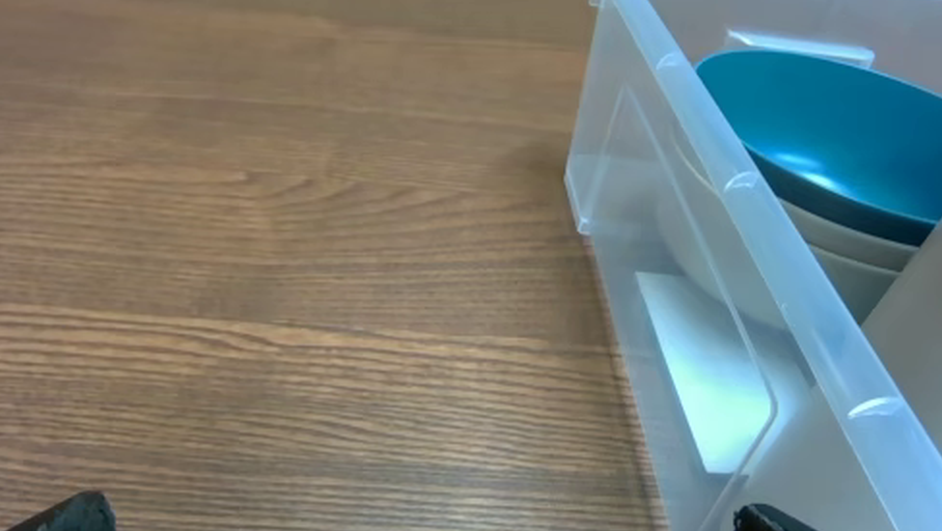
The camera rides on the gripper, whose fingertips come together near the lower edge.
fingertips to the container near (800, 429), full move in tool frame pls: right by 9.1 cm, down by 2.2 cm, forward by 5.2 cm
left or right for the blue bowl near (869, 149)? right
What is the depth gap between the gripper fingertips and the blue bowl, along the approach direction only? roughly 29.3 cm
